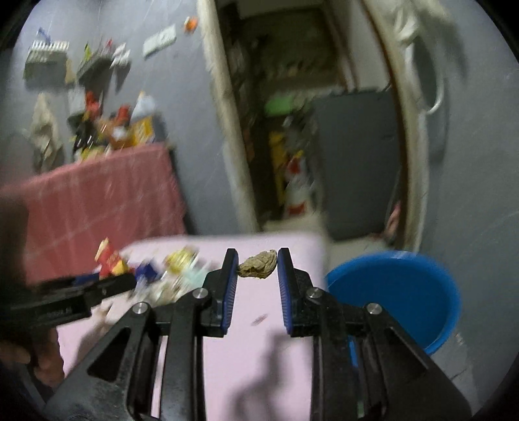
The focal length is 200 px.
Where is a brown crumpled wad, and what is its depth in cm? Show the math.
Position in the image: (259, 266)
Edge pixels: (256, 254), (260, 278)
Apparent size = √((260 - 256)² + (278 - 254)²) = 24 px
Actual size ≈ 1.4 cm
Depth = focal length · actual size / apparent size = 200 · 1.4 / 24 = 11.7 cm
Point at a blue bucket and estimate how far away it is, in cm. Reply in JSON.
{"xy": [399, 291], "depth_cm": 32.7}
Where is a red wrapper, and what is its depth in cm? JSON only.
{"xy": [109, 259], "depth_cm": 15.0}
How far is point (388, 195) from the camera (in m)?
0.968
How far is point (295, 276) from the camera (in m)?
0.089
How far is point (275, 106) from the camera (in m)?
1.619
